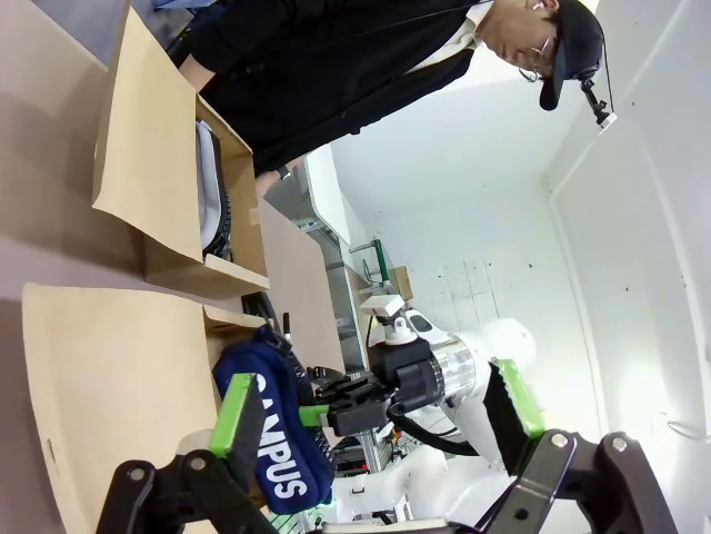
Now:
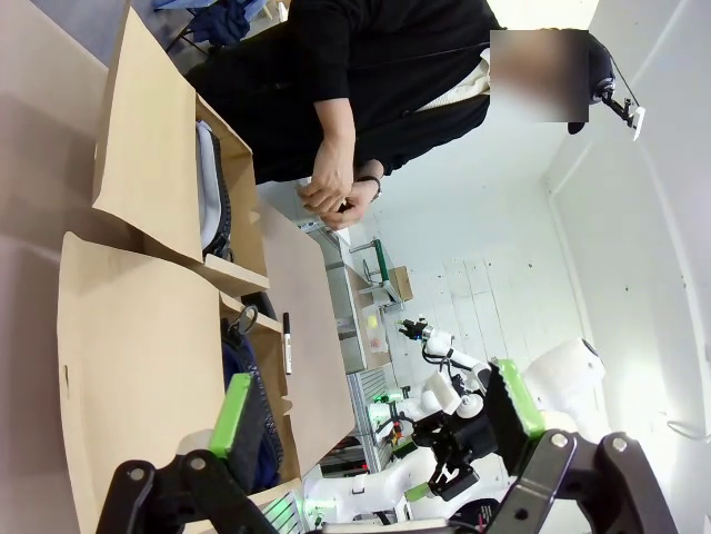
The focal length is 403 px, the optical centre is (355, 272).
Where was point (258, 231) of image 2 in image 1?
[258, 231]
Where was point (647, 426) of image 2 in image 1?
[647, 426]
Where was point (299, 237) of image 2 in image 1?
[299, 237]
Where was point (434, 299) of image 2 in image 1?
[435, 299]
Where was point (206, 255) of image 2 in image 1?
[206, 255]
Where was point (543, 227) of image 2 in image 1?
[543, 227]
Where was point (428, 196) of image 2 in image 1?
[428, 196]
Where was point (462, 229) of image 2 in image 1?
[462, 229]
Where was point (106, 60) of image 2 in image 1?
[105, 59]
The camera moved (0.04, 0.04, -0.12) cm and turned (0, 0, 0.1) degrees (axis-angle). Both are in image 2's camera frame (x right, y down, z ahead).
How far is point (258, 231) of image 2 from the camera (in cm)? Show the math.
Same point in image 1: (258, 231)
Lens distortion: small
With the camera's turn undone = (258, 231) rotated by (0, 0, -0.1) degrees = (258, 231)
Parallax in x = 258 - 258 = 0 px, too small to triangulate
Depth ≈ 59.8 cm
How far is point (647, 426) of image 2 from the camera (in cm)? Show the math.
Same point in image 1: (647, 426)
Lens distortion: too large to triangulate
Depth ≈ 206.3 cm
